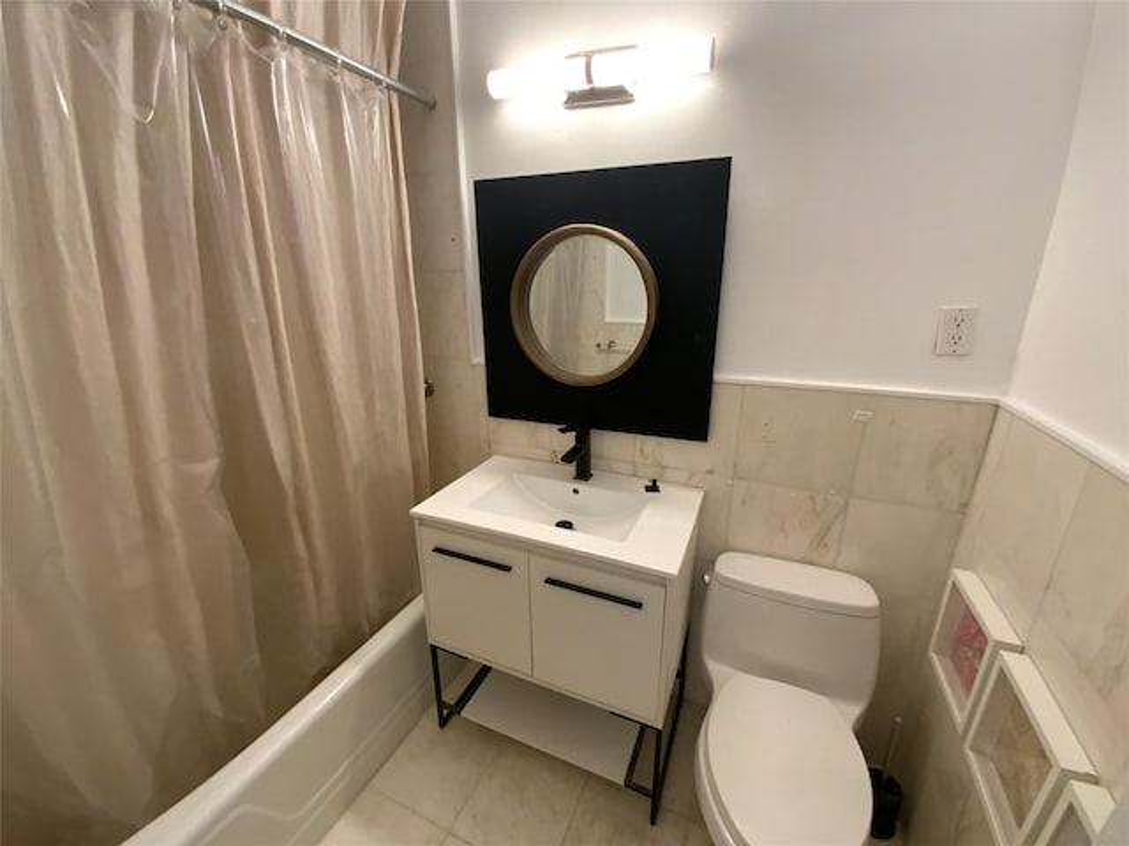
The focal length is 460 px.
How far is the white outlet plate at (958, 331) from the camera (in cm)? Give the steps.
Edge pixels: (955, 305), (955, 356)
Physical size ≈ 11.7 cm
Apparent size = 356 − 305 = 51 px
Depth = focal length × physical size / apparent size = 460 × 11.7 / 51 = 105.5 cm
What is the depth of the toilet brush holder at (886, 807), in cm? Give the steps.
Edge pixels: (880, 767), (880, 840)
Physical size ≈ 19.0 cm
Apparent size = 840 − 767 = 73 px
Depth = focal length × physical size / apparent size = 460 × 19.0 / 73 = 119.7 cm
